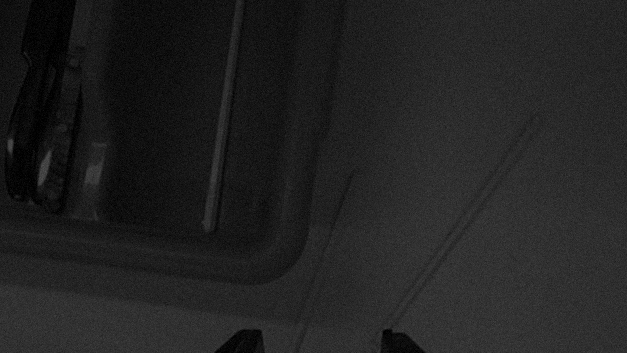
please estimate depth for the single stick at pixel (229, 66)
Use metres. approx. 0.417 meters
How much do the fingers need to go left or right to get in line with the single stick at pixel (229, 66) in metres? 0.062 meters to the left
